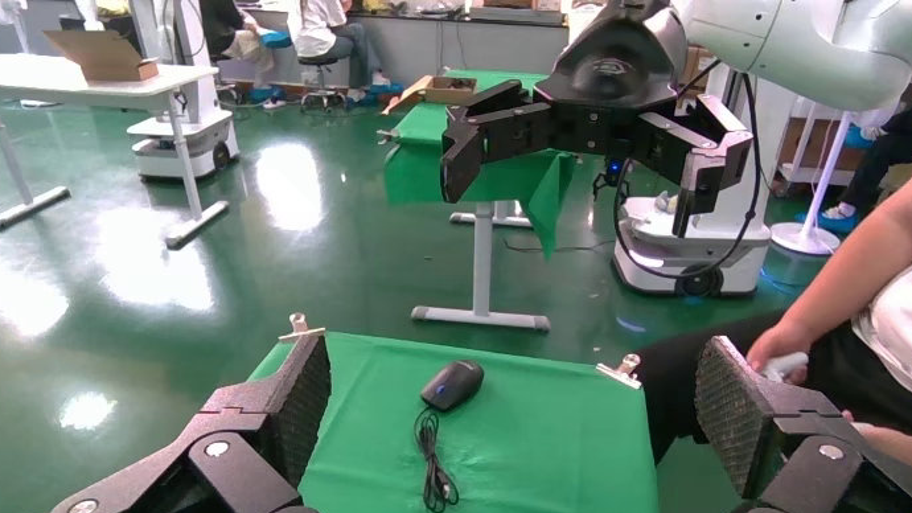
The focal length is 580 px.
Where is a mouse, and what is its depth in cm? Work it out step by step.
Pixel: (452, 386)
Edges: (430, 408), (476, 362)
Span in the image = √((476 − 430)² + (408 − 362)²) = 65 px
Actual span ≈ 9.8 cm
Depth = focal length × actual span ÷ span in the image = 580 × 9.8 ÷ 65 = 87.4 cm
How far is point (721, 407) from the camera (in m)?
0.144
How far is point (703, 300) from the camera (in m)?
2.600
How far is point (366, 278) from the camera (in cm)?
263.3
